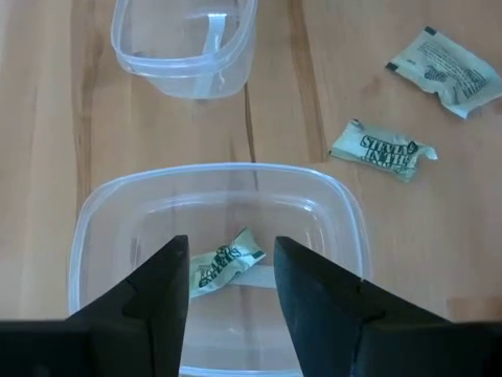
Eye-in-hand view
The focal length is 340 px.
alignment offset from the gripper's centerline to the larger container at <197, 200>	Left: 1.3 cm; down: 2.4 cm.
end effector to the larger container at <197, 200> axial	10.4 cm.
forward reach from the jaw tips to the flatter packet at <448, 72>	10.3 cm.
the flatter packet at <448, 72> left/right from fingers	Right: 12.8 cm.
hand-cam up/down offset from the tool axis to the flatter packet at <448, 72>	Up: 5.4 cm.
